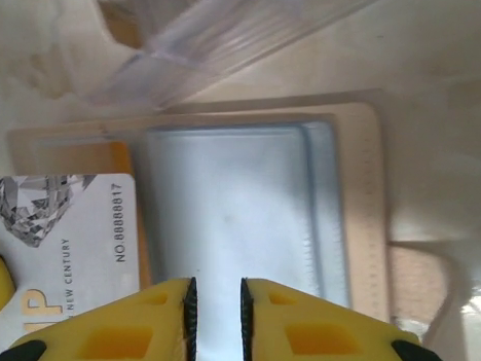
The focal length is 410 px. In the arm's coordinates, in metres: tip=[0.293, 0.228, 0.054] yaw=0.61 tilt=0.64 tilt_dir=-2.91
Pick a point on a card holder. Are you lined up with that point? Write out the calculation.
Card holder: at (237, 223)
Going straight down, the gripper lands at: (297, 230)
Offset right in the picture ≈ -0.022 m
Offset up in the picture ≈ -0.003 m
Picture right, in the arm's axes = (cos(yaw), sin(yaw)) = (cos(0.61), sin(0.61)) = (0.820, 0.573)
Picture up, in the arm's axes = (-sin(yaw), cos(yaw)) = (-0.573, 0.820)
Move = offset right × picture right + offset up × picture up = -0.022 × (0.820, 0.573) + (-0.003) × (-0.573, 0.820) = (-0.016, -0.015) m
Goal = tip + move = (0.293, 0.228) + (-0.016, -0.015) = (0.277, 0.213) m
Distance to move = √((-0.016)² + (-0.015)²) = 0.022 m
Lined up (within 0.02 m)? 0.022 ≥ 0.02, so no
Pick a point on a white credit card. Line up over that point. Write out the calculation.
White credit card: at (63, 233)
Going straight down, the gripper lands at: (297, 230)
Offset right in the picture ≈ -0.055 m
Offset up in the picture ≈ 0.002 m
Picture right, in the arm's axes = (cos(yaw), sin(yaw)) = (cos(0.61), sin(0.61)) = (0.820, 0.573)
Picture up, in the arm's axes = (-sin(yaw), cos(yaw)) = (-0.573, 0.820)
Move = offset right × picture right + offset up × picture up = -0.055 × (0.820, 0.573) + 0.002 × (-0.573, 0.820) = (-0.046, -0.030) m
Goal = tip + move = (0.293, 0.228) + (-0.046, -0.030) = (0.247, 0.198) m
Distance to move = √((-0.046)² + (-0.030)²) = 0.055 m
Already lined up (within 0.02 m)? 0.055 ≥ 0.02, so no
